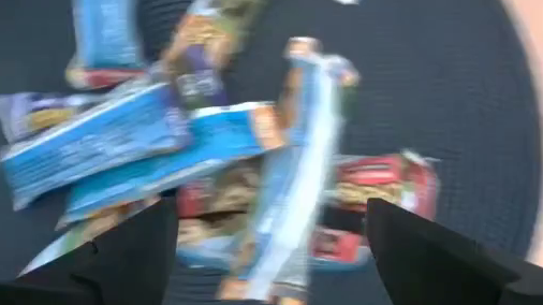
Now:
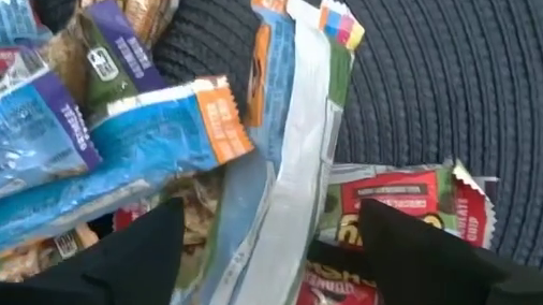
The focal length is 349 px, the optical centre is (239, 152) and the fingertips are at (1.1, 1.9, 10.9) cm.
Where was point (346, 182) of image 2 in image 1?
[340, 164]
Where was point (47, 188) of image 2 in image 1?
[143, 162]
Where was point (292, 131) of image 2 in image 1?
[310, 132]
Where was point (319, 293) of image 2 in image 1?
[323, 237]
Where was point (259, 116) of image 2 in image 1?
[289, 121]
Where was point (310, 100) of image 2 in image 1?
[323, 113]
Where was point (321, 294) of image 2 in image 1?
[324, 237]
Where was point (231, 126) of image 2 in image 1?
[272, 130]
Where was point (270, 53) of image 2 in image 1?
[299, 83]
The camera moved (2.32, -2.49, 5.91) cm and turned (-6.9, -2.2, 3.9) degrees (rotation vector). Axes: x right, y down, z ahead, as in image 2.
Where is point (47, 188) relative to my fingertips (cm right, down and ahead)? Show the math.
In image 1: (143, 162)
Lens distortion: small
Corrected for the turn = (143, 162) rotated by (6.9, 2.2, -3.9) degrees = (157, 126)
Disparity in x = 157 − 47 = 110 px
Pixels from centre = 157 − 239 = -82 px
Depth = (focal length × move right − pixels from centre × move ahead) / disparity = (349 × 2.32 − (-82) × 5.91) / 110 = (809.68 − (-484.62)) / 110 = 1294.3 / 110 = 11.8 cm
Right of the camera = (x − centre x) × depth / focal length = (47 − 239) × 11.8 / 349 = -6.5 cm
Down from the camera = (y − centre y) × depth / focal length = (188 − 152) × 11.8 / 349 = 1.2 cm
Offset = (right, down, depth) − fingertips = (-6.5, 1.2, 11.8) − (1.1, 1.9, 10.9) = (-7.6, -0.7, 0.9) cm
Between the fingers? no
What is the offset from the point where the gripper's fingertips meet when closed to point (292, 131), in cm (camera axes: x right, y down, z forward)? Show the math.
In image 1: (310, 132)
Lens distortion: small
Corrected for the turn = (310, 132) rotated by (6.9, 2.2, -3.9) degrees = (322, 84)
Disparity in y = 84 − 131 = -47 px
Pixels from centre = 84 − 152 = -68 px
Depth = (focal length × move down − pixels from centre × move ahead) / disparity = (349 × (-2.49) − (-68) × 5.91) / (-47) = (-869.01 − (-401.88)) / (-47) = -467.13 / (-47) = 9.9 cm
Right of the camera = (x − centre x) × depth / focal length = (292 − 239) × 9.9 / 349 = 1.5 cm
Down from the camera = (y − centre y) × depth / focal length = (131 − 152) × 9.9 / 349 = -0.6 cm
Offset = (right, down, depth) − fingertips = (1.5, -0.6, 9.9) − (1.1, 1.9, 10.9) = (0.4, -2.5, -1.0) cm
Between the fingers? no
